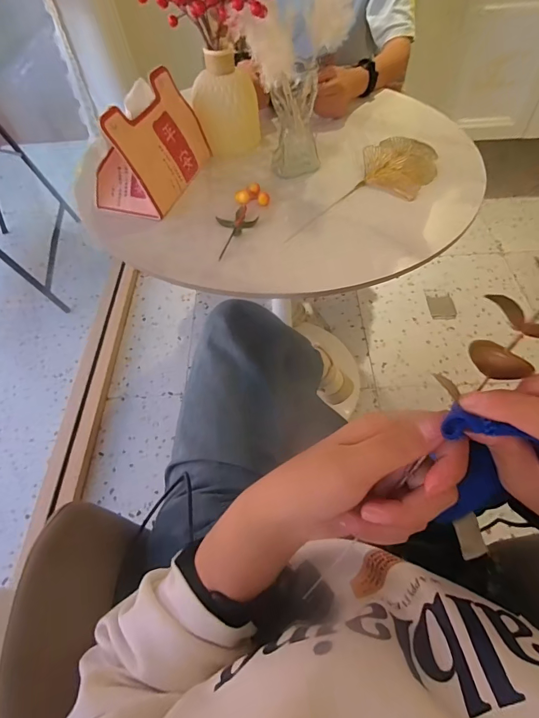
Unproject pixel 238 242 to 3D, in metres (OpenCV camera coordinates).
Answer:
(-0.044, -0.166, 0.580)

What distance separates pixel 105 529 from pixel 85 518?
32 mm

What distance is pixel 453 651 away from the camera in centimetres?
21.1

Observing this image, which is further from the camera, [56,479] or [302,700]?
[56,479]

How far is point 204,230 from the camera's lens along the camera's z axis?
59.7 centimetres

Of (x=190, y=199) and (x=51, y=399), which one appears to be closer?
(x=190, y=199)

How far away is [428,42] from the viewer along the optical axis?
1516mm

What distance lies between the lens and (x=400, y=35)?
2.965 feet

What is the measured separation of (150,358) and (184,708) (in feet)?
3.97

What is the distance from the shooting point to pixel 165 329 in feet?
4.74

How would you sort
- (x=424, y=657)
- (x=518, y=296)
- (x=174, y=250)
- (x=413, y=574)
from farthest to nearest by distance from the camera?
(x=518, y=296)
(x=174, y=250)
(x=413, y=574)
(x=424, y=657)

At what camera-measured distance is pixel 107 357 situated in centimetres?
133.9

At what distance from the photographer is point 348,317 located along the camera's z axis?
144.9cm

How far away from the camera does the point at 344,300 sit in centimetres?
147.6

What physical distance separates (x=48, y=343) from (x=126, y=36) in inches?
38.50

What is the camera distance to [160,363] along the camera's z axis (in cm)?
133.8

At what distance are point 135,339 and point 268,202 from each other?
92.6 centimetres

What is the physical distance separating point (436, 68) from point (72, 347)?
1698 millimetres

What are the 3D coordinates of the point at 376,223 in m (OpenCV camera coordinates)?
(0.158, -0.201, 0.606)

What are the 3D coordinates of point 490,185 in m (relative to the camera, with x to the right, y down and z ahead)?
(0.934, -0.736, 1.733)

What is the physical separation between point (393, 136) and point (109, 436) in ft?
3.41

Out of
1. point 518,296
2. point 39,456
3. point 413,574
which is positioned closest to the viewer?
point 413,574

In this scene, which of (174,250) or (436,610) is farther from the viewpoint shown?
(174,250)
